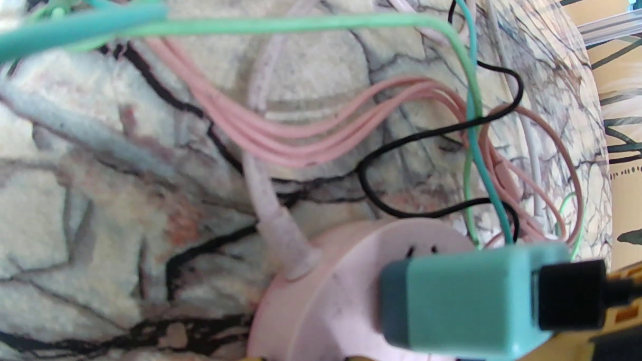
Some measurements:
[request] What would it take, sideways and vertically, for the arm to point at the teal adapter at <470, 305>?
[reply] 4.2 centimeters to the right; 2.8 centimeters up.
